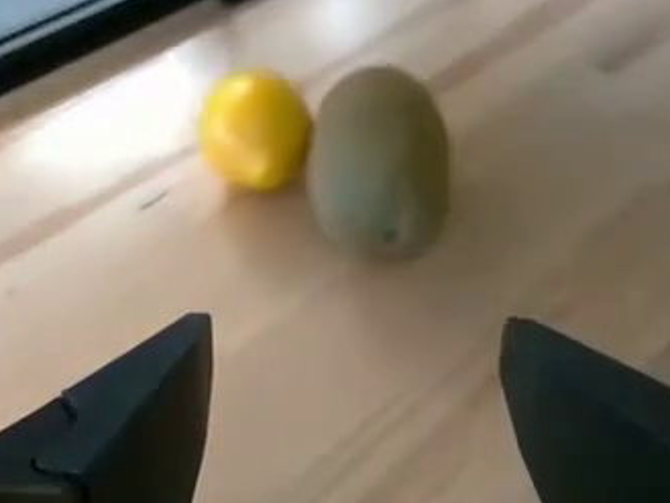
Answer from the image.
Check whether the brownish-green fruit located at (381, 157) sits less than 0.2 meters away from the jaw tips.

Yes

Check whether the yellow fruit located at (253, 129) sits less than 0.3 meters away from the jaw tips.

Yes

